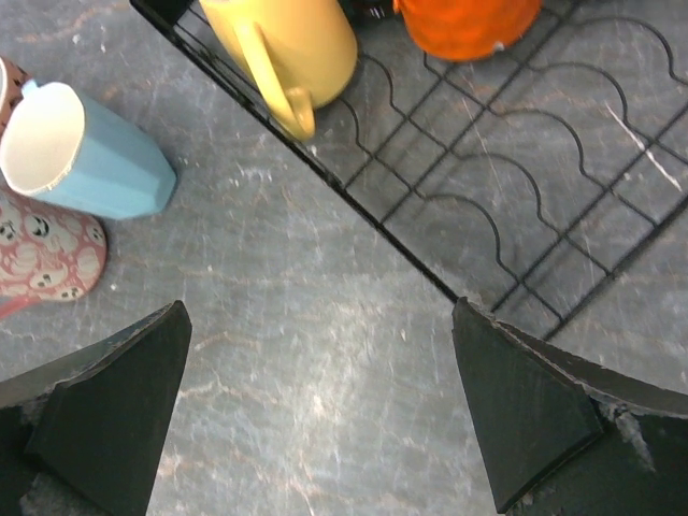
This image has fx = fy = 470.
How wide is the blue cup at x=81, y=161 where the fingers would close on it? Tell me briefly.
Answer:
I'd say 77 mm.
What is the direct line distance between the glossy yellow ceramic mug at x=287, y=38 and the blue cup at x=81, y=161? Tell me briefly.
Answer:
My estimate is 160 mm.
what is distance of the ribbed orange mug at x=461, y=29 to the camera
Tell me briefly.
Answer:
Approximately 278 mm.
